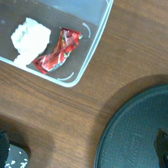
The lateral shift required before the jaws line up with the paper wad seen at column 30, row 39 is 10.6 centimetres left.
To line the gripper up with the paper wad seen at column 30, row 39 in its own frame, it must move 1.8 centimetres up.
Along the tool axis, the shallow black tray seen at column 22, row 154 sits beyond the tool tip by 12.9 centimetres.
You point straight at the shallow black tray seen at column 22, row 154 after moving 11.6 centimetres left and 17.5 centimetres down.
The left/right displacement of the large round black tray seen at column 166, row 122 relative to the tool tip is 17.8 centimetres right.
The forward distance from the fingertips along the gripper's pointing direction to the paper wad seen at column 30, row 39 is 24.4 centimetres.
